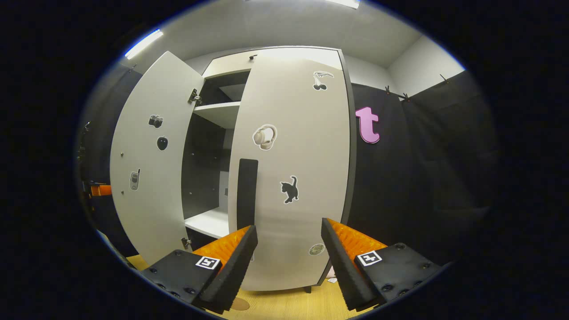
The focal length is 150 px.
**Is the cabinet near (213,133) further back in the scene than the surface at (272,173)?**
yep

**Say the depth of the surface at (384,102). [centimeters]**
about 69.5 centimeters

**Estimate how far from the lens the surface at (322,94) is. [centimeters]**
about 27.3 centimeters

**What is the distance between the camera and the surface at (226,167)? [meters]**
about 0.580 meters

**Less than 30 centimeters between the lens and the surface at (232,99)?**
nope

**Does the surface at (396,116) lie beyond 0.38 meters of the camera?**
yep

